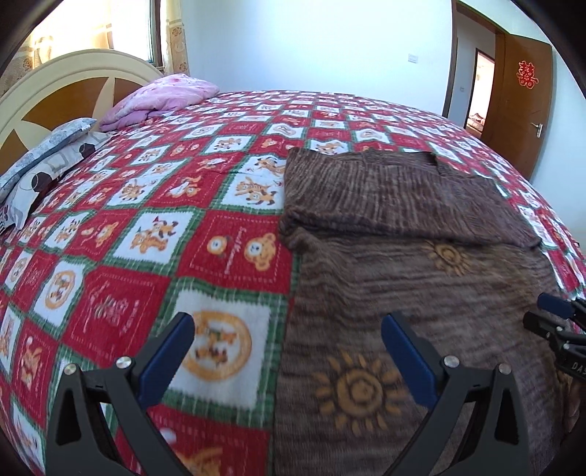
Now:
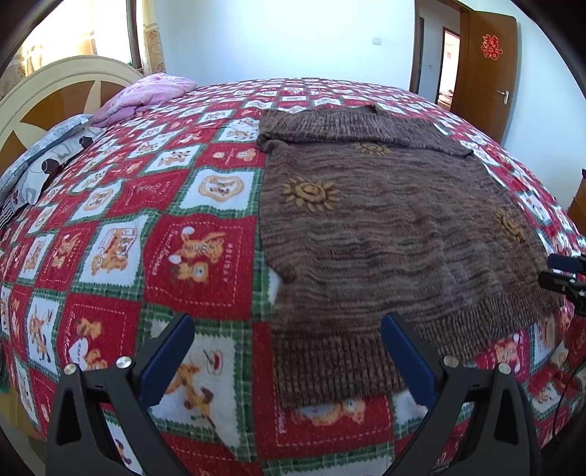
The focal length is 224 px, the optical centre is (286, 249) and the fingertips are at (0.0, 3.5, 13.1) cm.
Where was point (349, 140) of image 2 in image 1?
[418, 236]
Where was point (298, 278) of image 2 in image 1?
out of view
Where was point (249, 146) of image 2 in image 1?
[267, 225]
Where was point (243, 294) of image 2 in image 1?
out of view
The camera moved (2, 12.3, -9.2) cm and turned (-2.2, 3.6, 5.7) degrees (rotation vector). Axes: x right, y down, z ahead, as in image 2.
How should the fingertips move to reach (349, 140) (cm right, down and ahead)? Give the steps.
Match in image 1: (418, 236)
Lens distortion: too large to triangulate
Depth by eye ≈ 28.2 cm
Right of the camera ≈ 9.0 cm
Down from the camera ≈ -15.5 cm
From the fingertips = (right, down, depth) - fingertips = (9.0, -15.5, 28.2) - (0.0, 3.5, 13.1) = (9.0, -19.0, 15.1) cm
Between the fingers? no
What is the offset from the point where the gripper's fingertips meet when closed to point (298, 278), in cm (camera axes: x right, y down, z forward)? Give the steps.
Match in image 1: out of view, so can't triangulate
Depth by eye ≈ 14.1 cm
Right of the camera = (x - centre x) · depth / focal length = (298 - 286) · 14.1 / 224 = 0.8 cm
Down from the camera = (y - centre y) · depth / focal length = (278 - 249) · 14.1 / 224 = 1.8 cm
From the fingertips = (right, down, depth) - fingertips = (0.8, 1.8, 14.1) - (0.0, 3.5, 13.1) = (0.8, -1.7, 1.0) cm
Between the fingers? maybe
